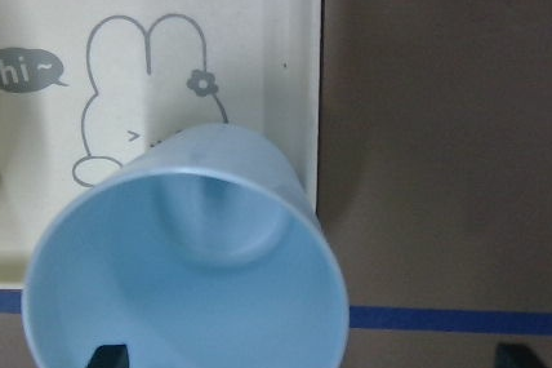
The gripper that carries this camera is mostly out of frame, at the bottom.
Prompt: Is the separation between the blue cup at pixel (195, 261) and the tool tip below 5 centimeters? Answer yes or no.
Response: No.

